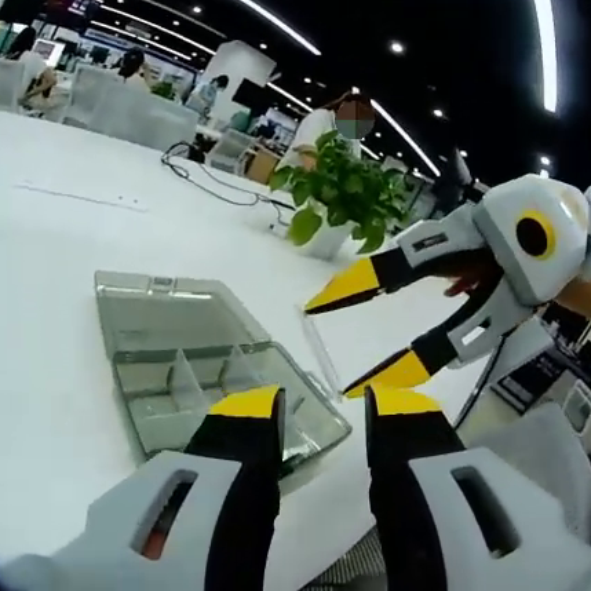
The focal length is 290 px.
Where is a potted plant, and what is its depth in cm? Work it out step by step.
Position in the image: (347, 194)
Edges: (297, 244), (367, 162)
Size in pixels = √((367 − 297)² + (244 − 162)²) = 108 px
Actual size ≈ 26.4 cm
Distance = focal length × actual size ÷ size in pixels = 290 × 26.4 ÷ 108 = 70.9 cm
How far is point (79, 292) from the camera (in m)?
0.221
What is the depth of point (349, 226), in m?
0.761
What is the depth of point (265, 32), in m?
3.976
